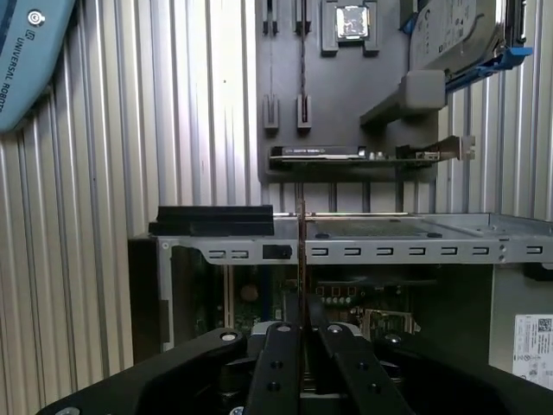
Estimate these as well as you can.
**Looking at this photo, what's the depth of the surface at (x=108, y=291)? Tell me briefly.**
Depth: 40.3 centimeters.

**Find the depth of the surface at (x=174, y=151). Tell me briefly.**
Roughly 38.9 centimeters.

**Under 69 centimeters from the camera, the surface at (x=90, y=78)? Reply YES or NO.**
YES

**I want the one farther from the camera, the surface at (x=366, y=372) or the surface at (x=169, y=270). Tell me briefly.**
My answer is the surface at (x=169, y=270).

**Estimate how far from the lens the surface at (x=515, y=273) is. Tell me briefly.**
That's 24.9 centimeters.

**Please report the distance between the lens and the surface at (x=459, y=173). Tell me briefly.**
Maybe 39.8 centimeters.

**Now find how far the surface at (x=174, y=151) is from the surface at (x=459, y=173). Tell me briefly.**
Just about 33.1 centimeters.

